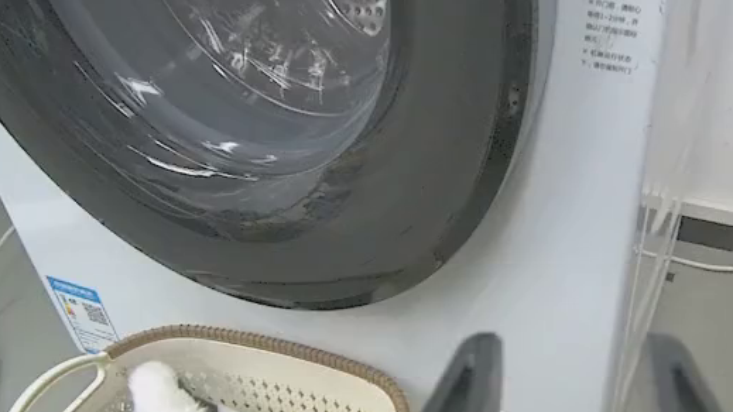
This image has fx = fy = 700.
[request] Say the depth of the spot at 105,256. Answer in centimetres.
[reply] 74.1 centimetres from the camera.
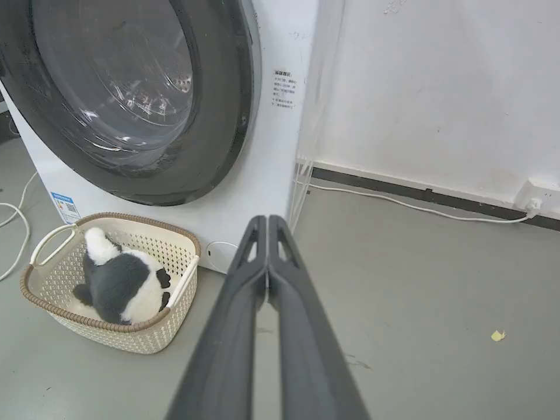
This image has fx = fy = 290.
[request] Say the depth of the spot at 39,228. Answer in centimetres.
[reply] 75.8 centimetres from the camera.
